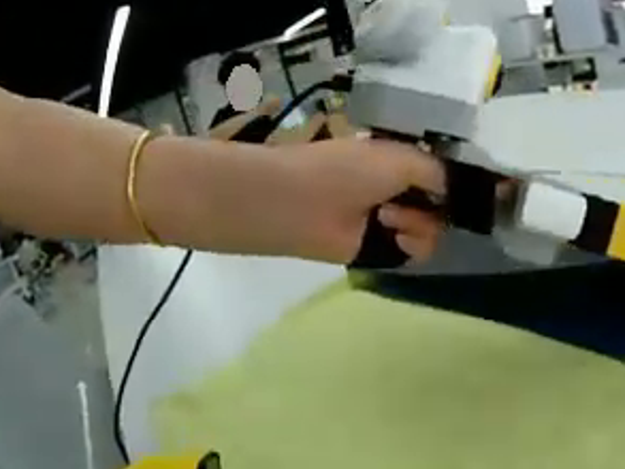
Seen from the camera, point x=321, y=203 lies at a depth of 20.6 centimeters.
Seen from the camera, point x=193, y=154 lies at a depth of 21.4 centimeters.
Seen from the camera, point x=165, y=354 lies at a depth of 47.8 centimeters.
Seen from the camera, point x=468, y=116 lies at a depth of 18.2 centimeters.
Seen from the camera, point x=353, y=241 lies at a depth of 21.6 centimeters.
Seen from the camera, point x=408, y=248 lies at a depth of 22.1 centimeters.
